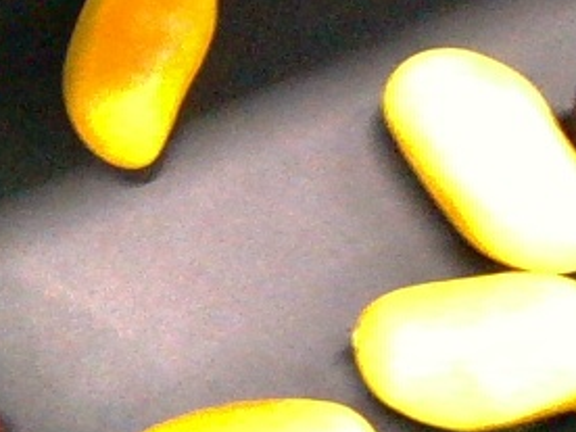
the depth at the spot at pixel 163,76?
The spot at pixel 163,76 appears at a camera distance of 358mm.
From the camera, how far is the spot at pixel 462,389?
From the viewpoint of this photo, the spot at pixel 462,389 is 313mm away.
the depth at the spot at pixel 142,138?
The camera sees the spot at pixel 142,138 at a depth of 355mm.
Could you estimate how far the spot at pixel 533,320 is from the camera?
The spot at pixel 533,320 sits 319mm from the camera.
